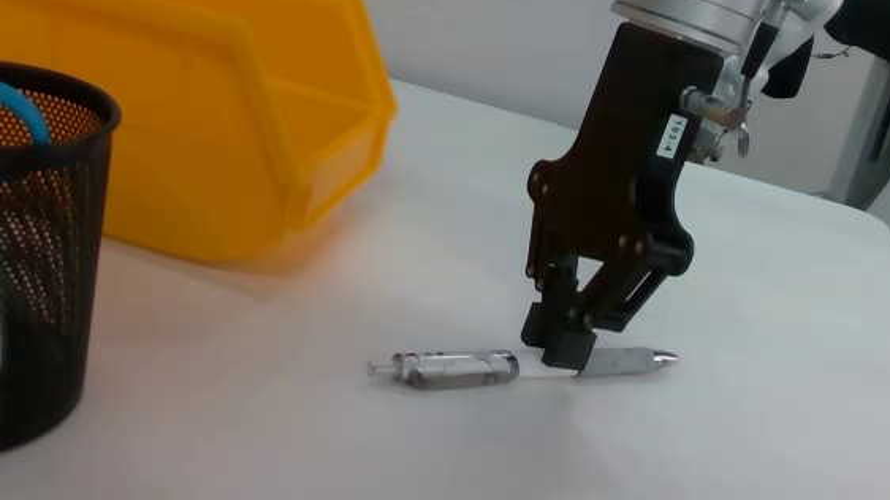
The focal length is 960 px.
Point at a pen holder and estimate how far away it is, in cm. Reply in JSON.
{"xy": [51, 182], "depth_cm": 29.1}
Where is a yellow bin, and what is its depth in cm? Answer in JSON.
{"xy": [241, 68], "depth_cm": 39.8}
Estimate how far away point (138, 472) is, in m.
0.312
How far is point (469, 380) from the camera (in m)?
0.405
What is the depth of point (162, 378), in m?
0.360
